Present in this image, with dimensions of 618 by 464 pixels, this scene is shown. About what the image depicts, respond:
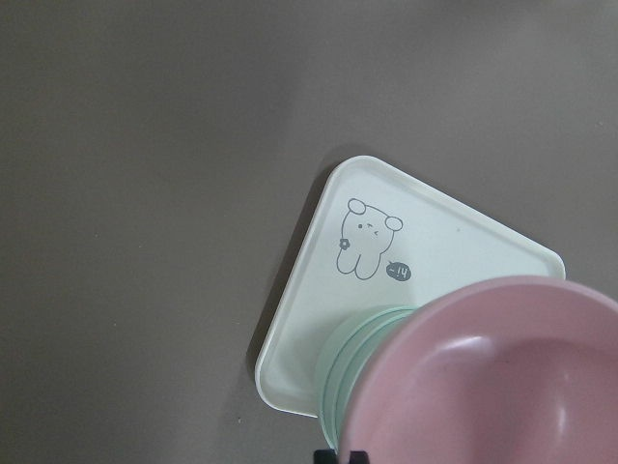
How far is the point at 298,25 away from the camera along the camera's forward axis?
1.122ft

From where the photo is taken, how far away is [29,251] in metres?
0.291

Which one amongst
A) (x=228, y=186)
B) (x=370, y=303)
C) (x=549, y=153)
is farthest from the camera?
(x=549, y=153)

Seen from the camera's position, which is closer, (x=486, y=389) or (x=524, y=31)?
(x=486, y=389)

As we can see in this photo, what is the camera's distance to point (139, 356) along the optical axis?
0.327 m

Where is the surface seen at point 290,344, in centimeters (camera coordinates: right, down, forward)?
(-1.6, 9.1, 37.3)

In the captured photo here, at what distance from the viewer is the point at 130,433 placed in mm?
332

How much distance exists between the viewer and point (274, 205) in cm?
35.3

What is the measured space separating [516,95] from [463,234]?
0.480ft

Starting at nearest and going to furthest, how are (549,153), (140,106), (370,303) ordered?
(140,106)
(370,303)
(549,153)

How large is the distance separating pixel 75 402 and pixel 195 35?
0.886 feet

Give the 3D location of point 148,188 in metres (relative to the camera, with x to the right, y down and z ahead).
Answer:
(-0.113, -0.033, 0.314)

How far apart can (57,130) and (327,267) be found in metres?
0.220

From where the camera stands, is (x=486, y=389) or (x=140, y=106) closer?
(x=486, y=389)

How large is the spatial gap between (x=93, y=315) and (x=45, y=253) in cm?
5.2

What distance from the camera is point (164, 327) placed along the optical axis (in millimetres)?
332

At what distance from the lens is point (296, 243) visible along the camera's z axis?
36.5 centimetres

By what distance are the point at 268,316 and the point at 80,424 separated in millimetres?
153

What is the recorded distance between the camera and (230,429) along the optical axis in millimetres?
363

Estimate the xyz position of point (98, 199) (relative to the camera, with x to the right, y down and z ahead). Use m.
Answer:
(-0.142, -0.024, 0.303)

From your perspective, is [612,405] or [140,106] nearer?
[612,405]

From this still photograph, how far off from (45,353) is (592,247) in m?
0.550

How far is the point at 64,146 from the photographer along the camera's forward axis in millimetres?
291
